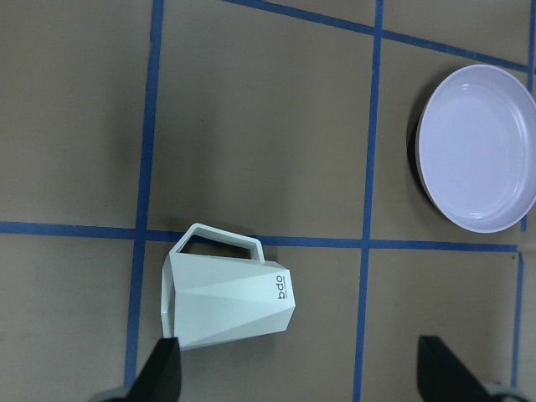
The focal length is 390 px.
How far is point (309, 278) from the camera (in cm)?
41.4
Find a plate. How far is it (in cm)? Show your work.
Location: (475, 150)
Opposite edges: (476, 64), (476, 231)
Size in pixels = 231 - 64 = 167 px
Physical size ≈ 19.6 cm
Distance from the camera = focal length · physical size / size in pixels = 390 · 19.6 / 167 = 45.8 cm
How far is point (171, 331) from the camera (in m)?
0.302
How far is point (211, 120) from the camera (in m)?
0.378
